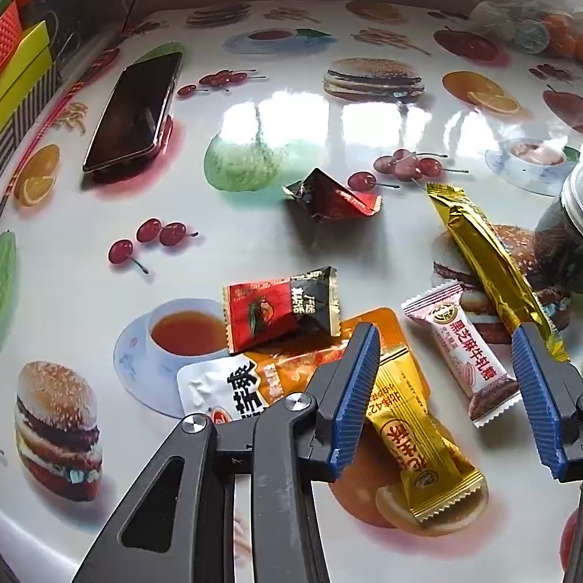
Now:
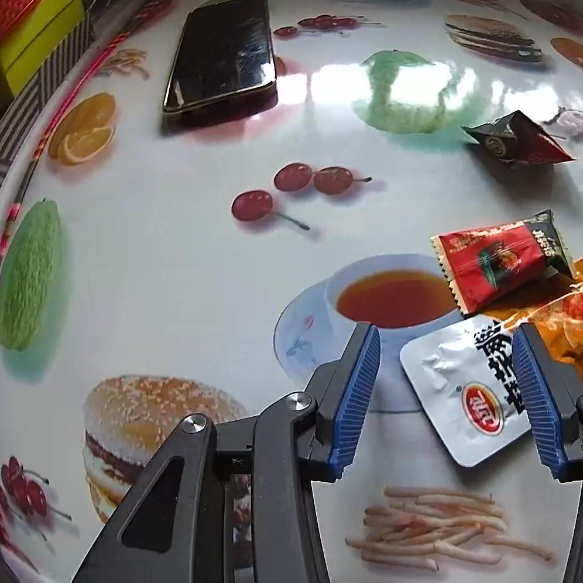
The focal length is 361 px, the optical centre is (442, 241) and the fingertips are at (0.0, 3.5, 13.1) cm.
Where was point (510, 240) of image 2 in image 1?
[272, 295]
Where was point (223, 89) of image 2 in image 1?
[122, 151]
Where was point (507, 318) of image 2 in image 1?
[260, 362]
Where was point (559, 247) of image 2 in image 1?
[323, 304]
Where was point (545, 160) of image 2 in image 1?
[344, 215]
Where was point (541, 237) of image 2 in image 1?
[297, 295]
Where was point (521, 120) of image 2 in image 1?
[323, 178]
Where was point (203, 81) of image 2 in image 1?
[112, 142]
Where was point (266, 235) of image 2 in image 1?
[123, 275]
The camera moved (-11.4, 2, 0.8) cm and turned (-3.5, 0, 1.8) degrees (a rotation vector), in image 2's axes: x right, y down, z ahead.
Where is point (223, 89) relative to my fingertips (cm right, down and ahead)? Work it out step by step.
In image 1: (122, 151)
Lens distortion: too large to triangulate
Estimated depth: about 17.1 cm
Right of the camera: about -13.0 cm
Down from the camera: about -9.0 cm
Offset = (right, down, depth) - fingertips = (-13.0, -9.0, 17.1) - (0.0, 3.5, 13.1) = (-13.0, -12.5, 4.0) cm
Would closing now pinch that exact spot? no
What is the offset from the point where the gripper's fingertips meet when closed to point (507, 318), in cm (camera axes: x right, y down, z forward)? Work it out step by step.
In image 1: (260, 362)
Lens distortion: too large to triangulate
Estimated depth: about 14.8 cm
Right of the camera = (x - centre x) * depth / focal length = (507 - 442) * 14.8 / 361 = 2.7 cm
Down from the camera = (y - centre y) * depth / focal length = (318 - 241) * 14.8 / 361 = 3.2 cm
Offset = (right, down, depth) - fingertips = (2.7, 3.2, 14.8) - (0.0, 3.5, 13.1) = (2.7, -0.3, 1.7) cm
Would closing now pinch that exact spot? no
